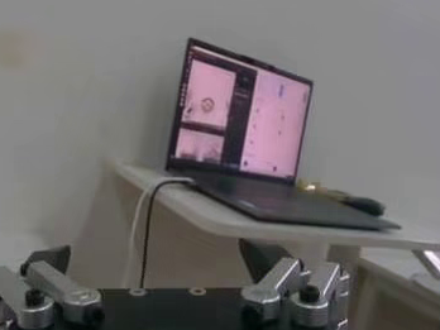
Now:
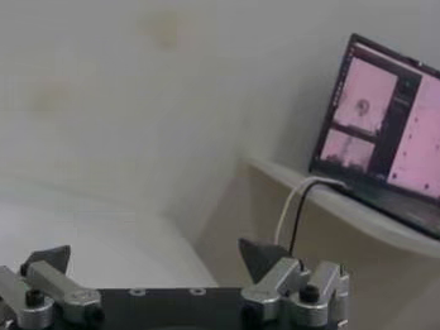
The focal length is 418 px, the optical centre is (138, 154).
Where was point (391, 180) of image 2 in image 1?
[243, 167]
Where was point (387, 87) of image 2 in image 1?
[227, 84]
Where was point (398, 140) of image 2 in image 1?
[245, 131]
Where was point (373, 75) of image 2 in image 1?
[213, 74]
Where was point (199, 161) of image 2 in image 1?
[62, 173]
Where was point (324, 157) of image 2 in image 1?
[178, 155]
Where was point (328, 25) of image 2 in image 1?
[169, 31]
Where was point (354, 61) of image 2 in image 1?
[194, 63]
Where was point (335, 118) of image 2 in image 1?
[184, 117]
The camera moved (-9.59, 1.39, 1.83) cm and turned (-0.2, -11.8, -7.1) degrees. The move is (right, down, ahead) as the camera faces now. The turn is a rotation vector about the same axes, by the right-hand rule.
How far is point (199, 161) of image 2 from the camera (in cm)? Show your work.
Same point in image 1: (62, 173)
Lens distortion: small
Without the rotation = (62, 173) rotated by (0.2, 11.8, 7.1) degrees = (147, 167)
Disparity in x = 147 - 199 = -52 px
Pixels from centre = 147 - 138 = 9 px
Depth = (focal length * move right - pixels from centre * move ahead) / disparity = (418 * (-9.59) - 9 * 1.83) / (-52) = (-4008.62 - 16.47) / (-52) = -4025.09 / (-52) = 77.4 cm
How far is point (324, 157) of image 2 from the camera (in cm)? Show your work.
Same point in image 1: (178, 155)
Lens distortion: small
Without the rotation = (178, 155) rotated by (0.2, 11.8, 7.1) degrees = (267, 164)
Disparity in x = 267 - 324 = -57 px
Pixels from centre = 267 - 138 = 129 px
Depth = (focal length * move right - pixels from centre * move ahead) / disparity = (418 * (-9.59) - 129 * 1.83) / (-57) = (-4008.62 - 236.07) / (-57) = -4244.69 / (-57) = 74.5 cm
